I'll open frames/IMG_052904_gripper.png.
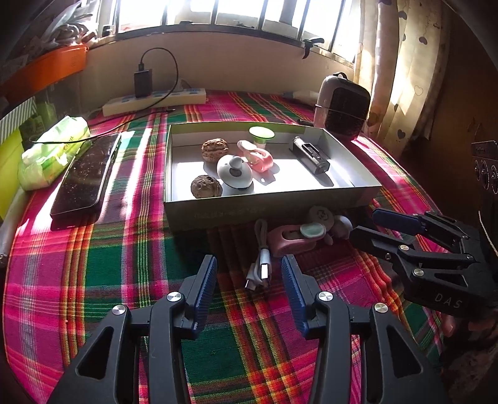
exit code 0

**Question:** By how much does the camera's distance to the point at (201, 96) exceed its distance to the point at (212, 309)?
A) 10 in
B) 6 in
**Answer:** A

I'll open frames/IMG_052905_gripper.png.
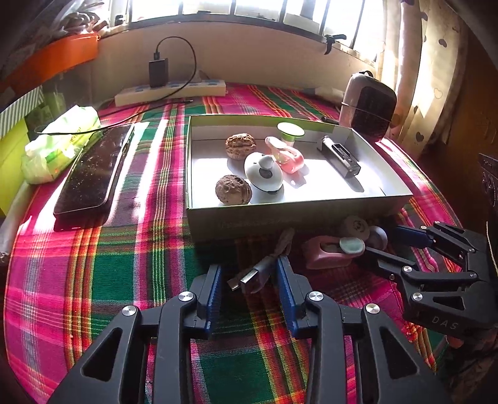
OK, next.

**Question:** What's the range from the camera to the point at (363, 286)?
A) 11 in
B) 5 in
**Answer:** B

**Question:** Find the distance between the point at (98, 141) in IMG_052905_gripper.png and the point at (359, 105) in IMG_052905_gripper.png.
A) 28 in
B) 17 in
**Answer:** B

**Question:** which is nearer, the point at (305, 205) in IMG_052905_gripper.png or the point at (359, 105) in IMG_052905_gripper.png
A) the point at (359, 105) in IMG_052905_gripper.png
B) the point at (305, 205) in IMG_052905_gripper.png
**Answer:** B

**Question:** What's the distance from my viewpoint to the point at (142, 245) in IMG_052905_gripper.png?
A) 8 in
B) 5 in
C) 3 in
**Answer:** B

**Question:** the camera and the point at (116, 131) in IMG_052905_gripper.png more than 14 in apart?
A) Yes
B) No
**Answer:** B

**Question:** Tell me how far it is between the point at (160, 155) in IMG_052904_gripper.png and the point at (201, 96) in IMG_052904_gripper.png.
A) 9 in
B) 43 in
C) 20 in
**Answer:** A

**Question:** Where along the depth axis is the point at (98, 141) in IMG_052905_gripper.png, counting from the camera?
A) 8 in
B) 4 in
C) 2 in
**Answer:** A

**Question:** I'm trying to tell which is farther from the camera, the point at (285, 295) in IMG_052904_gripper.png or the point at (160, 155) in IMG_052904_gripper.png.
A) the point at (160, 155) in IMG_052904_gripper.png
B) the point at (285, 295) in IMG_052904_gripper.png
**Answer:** A

